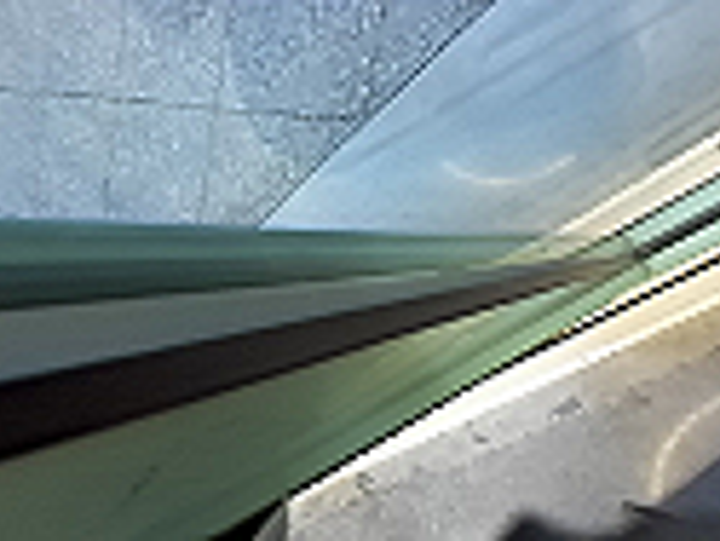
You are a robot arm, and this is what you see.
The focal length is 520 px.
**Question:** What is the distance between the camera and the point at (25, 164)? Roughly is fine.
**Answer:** 1441 millimeters.

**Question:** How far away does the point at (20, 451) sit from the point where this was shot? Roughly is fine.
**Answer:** 116 millimeters.

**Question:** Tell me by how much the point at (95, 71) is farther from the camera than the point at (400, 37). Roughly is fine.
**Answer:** 283 millimeters.

